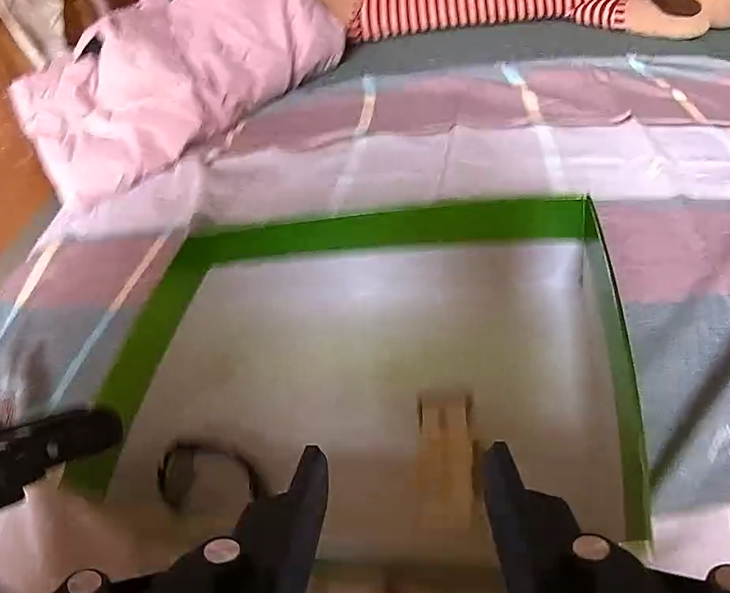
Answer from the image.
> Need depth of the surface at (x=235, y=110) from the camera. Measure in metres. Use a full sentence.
The distance from the camera to the surface at (x=235, y=110) is 0.684 metres.
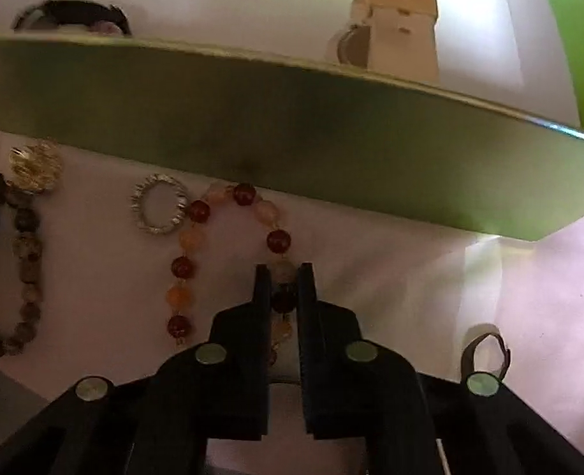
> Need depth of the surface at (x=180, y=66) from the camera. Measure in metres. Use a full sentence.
The distance from the camera to the surface at (x=180, y=66) is 0.079 metres.
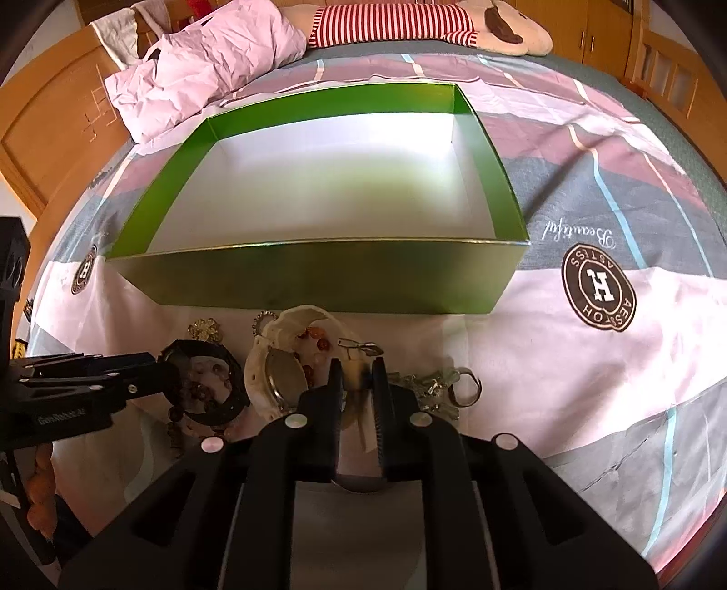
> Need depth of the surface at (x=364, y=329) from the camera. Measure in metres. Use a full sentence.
The distance from the camera to the surface at (x=364, y=329) is 0.175 metres.
